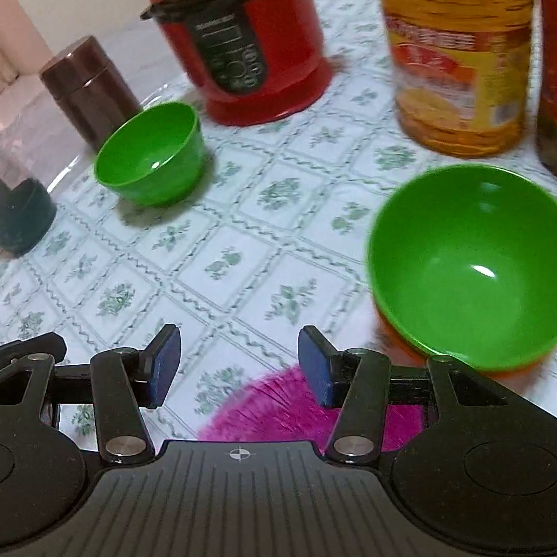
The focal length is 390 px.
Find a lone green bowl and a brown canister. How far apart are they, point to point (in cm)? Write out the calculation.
Lone green bowl: at (150, 153), depth ≈ 52.4 cm
Brown canister: at (87, 90), depth ≈ 53.7 cm
Difference in the image plane ≈ 15.8 cm
Depth difference = 53.7 - 52.4 = 1.3 cm
Straight-line distance = √(difference in the image plane² + depth difference²) = √(15.8² + 1.3²) = 15.9 cm
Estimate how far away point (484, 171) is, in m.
0.236
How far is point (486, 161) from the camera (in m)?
0.357
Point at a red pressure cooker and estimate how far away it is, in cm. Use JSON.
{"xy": [240, 22], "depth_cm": 40.0}
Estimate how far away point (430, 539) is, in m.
0.035
